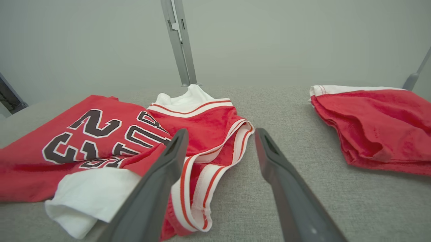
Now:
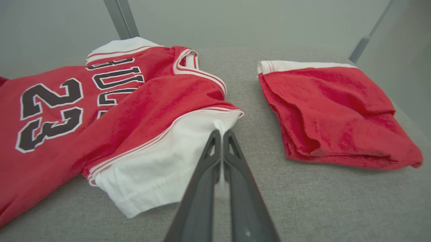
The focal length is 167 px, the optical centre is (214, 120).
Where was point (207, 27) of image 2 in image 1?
[252, 69]
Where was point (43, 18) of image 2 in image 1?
[126, 63]
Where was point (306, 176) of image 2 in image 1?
[371, 183]
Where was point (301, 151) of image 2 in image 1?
[363, 156]
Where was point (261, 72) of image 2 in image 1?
[313, 94]
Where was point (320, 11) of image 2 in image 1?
[361, 52]
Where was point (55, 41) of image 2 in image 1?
[130, 80]
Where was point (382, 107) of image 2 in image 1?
out of view
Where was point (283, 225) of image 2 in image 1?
[353, 224]
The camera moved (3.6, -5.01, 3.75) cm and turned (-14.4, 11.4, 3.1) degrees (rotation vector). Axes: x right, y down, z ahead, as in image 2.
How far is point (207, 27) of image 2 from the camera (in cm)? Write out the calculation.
Match in image 1: (252, 69)
Lens distortion: small
With the camera's turn undone = (252, 69) rotated by (14.4, -11.4, -3.1) degrees = (216, 19)
Parallax in x = 216 - 207 = 9 px, too small to triangulate
Depth ~ 61.7 cm
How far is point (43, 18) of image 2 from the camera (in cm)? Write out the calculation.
Match in image 1: (126, 63)
Lens distortion: too large to triangulate
Depth ~ 53.1 cm
